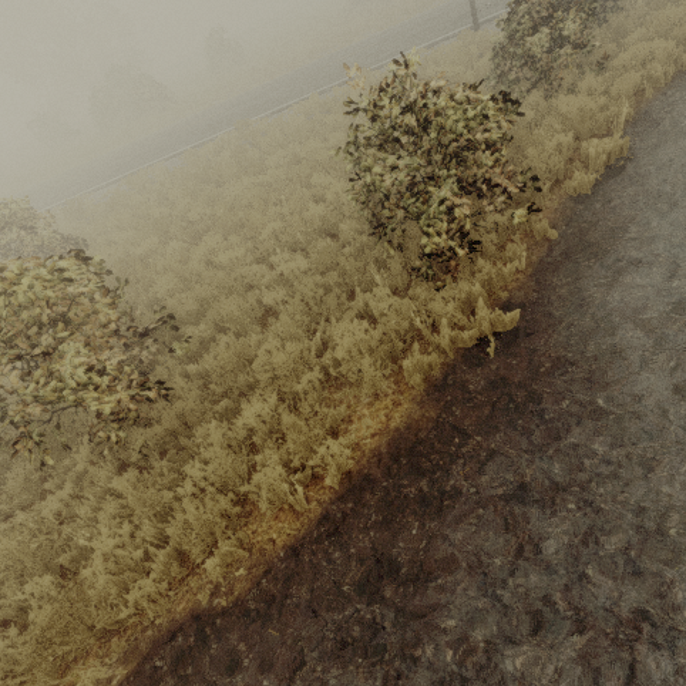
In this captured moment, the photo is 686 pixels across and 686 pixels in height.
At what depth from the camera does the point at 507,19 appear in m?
7.86

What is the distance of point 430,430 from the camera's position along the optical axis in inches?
182

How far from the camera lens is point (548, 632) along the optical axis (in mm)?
3189

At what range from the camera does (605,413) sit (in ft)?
13.3

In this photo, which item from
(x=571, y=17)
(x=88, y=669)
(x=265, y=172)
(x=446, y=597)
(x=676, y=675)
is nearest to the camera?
(x=676, y=675)

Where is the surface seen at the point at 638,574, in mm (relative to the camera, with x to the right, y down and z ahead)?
(2060, 1597, 3207)

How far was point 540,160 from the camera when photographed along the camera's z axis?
6704 millimetres

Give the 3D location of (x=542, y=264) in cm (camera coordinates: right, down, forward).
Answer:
(258, -103, 571)

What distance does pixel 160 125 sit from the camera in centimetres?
2508

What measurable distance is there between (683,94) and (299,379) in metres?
8.13

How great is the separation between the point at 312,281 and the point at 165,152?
14813mm

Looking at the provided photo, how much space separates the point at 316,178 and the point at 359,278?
4039mm

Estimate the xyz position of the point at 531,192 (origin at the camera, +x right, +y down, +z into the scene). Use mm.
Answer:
(2834, -2264, 6582)

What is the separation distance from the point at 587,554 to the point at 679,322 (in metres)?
2.55

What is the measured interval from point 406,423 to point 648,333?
8.50ft

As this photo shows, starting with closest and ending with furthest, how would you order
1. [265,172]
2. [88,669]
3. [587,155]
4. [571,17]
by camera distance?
[88,669] → [587,155] → [571,17] → [265,172]

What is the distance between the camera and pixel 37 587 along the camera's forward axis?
4597 mm

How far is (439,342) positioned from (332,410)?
1433mm

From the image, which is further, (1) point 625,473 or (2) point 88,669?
(2) point 88,669

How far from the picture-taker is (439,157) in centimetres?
508

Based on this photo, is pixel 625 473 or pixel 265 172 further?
pixel 265 172

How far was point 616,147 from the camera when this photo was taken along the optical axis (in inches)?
254

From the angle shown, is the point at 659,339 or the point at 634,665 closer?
the point at 634,665
